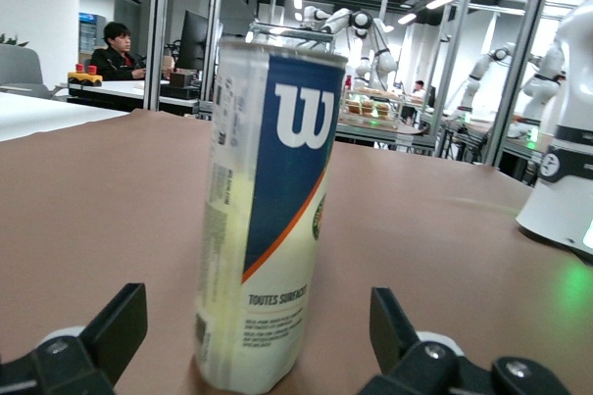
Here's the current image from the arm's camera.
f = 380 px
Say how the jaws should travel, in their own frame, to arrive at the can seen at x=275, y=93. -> 0.3in right / 3.7in up / 1.4in forward
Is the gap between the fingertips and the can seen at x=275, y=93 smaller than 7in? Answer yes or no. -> yes
